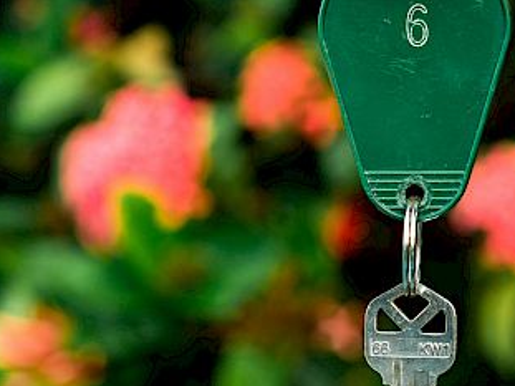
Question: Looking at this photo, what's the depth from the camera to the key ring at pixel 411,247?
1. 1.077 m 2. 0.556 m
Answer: 2

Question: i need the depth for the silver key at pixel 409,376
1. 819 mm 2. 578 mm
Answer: 2

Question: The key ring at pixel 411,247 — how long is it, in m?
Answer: 0.023 m

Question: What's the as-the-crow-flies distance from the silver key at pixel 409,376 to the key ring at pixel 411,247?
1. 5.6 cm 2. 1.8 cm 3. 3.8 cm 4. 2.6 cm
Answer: 3

